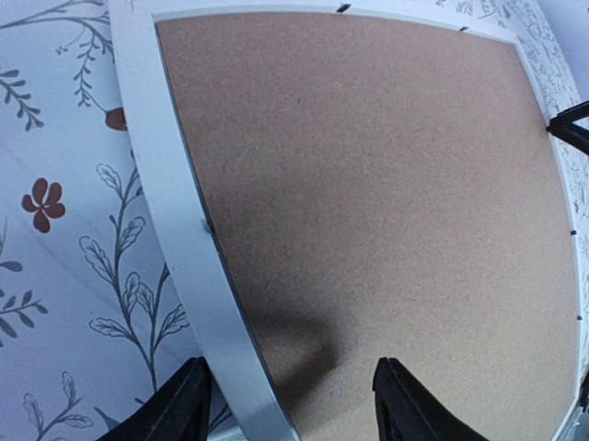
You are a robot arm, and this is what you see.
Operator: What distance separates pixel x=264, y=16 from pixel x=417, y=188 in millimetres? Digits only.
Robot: 98
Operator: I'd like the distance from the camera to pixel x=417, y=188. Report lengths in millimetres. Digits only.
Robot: 130
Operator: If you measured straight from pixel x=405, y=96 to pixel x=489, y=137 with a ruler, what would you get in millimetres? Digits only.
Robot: 73
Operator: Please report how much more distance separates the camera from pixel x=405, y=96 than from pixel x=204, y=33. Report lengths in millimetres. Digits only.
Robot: 36
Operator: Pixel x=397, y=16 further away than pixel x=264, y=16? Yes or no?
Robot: Yes.
